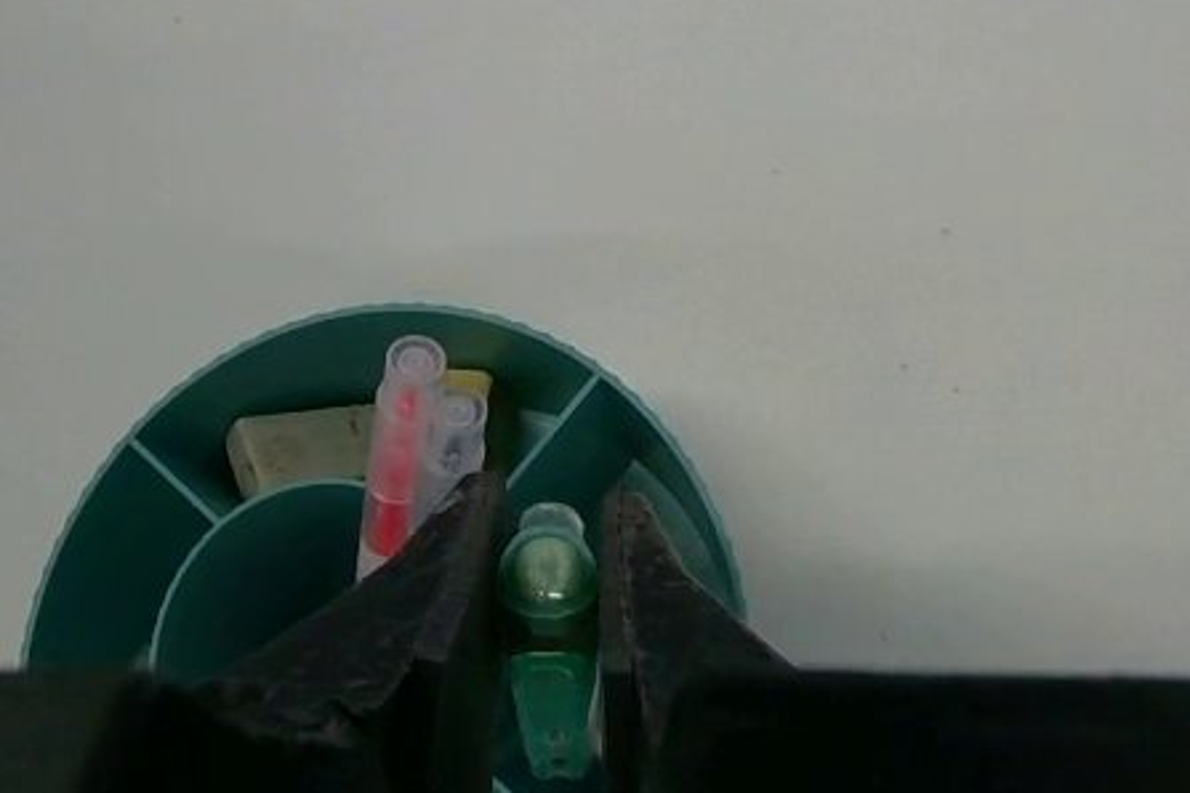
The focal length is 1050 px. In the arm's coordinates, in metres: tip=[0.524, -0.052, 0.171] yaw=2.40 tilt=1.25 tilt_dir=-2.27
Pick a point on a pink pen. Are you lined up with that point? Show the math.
Pink pen: at (395, 467)
Where the gripper would land if it went straight down: (644, 646)
Offset right in the picture ≈ -0.024 m
Offset up in the picture ≈ 0.007 m
Picture right, in the arm's axes = (cos(yaw), sin(yaw)) = (cos(2.40), sin(2.40)) = (-0.737, 0.675)
Picture up, in the arm's axes = (-sin(yaw), cos(yaw)) = (-0.675, -0.737)
Move = offset right × picture right + offset up × picture up = -0.024 × (-0.737, 0.675) + 0.007 × (-0.675, -0.737) = (0.013, -0.021) m
Target = tip + move = (0.524, -0.052) + (0.013, -0.021) = (0.537, -0.073) m
Distance to move = √(0.013² + (-0.021)²) = 0.025 m
Lined up (within 0.02 m)? 0.025 ≥ 0.02, so no
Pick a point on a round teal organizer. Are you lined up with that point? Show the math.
Round teal organizer: at (118, 480)
Where the gripper would land if it went straight down: (644, 646)
Offset right in the picture ≈ -0.105 m
Offset up in the picture ≈ 0.024 m
Picture right, in the arm's axes = (cos(yaw), sin(yaw)) = (cos(2.40), sin(2.40)) = (-0.737, 0.675)
Picture up, in the arm's axes = (-sin(yaw), cos(yaw)) = (-0.675, -0.737)
Move = offset right × picture right + offset up × picture up = -0.105 × (-0.737, 0.675) + 0.024 × (-0.675, -0.737) = (0.061, -0.089) m
Target = tip + move = (0.524, -0.052) + (0.061, -0.089) = (0.585, -0.141) m
Distance to move = √(0.061² + (-0.089)²) = 0.108 m
Lined up (within 0.02 m)? 0.108 ≥ 0.02, so no
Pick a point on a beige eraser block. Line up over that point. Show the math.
Beige eraser block: at (299, 453)
Where the gripper would land if it went straight down: (644, 646)
Offset right in the picture ≈ -0.076 m
Offset up in the picture ≈ 0.037 m
Picture right, in the arm's axes = (cos(yaw), sin(yaw)) = (cos(2.40), sin(2.40)) = (-0.737, 0.675)
Picture up, in the arm's axes = (-sin(yaw), cos(yaw)) = (-0.675, -0.737)
Move = offset right × picture right + offset up × picture up = -0.076 × (-0.737, 0.675) + 0.037 × (-0.675, -0.737) = (0.031, -0.079) m
Target = tip + move = (0.524, -0.052) + (0.031, -0.079) = (0.555, -0.131) m
Distance to move = √(0.031² + (-0.079)²) = 0.085 m
Lined up before moving (within 0.02 m)? 0.085 ≥ 0.02, so no
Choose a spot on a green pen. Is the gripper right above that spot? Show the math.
Green pen: at (544, 653)
Where the gripper would land if it went straight down: (644, 646)
Offset right in the picture ≈ 0.003 m
Offset up in the picture ≈ -0.023 m
Picture right, in the arm's axes = (cos(yaw), sin(yaw)) = (cos(2.40), sin(2.40)) = (-0.737, 0.675)
Picture up, in the arm's axes = (-sin(yaw), cos(yaw)) = (-0.675, -0.737)
Move = offset right × picture right + offset up × picture up = 0.003 × (-0.737, 0.675) + (-0.023) × (-0.675, -0.737) = (0.013, 0.019) m
Target = tip + move = (0.524, -0.052) + (0.013, 0.019) = (0.537, -0.033) m
Distance to move = √(0.013² + 0.019²) = 0.023 m
Lined up (within 0.02 m)? 0.023 ≥ 0.02, so no
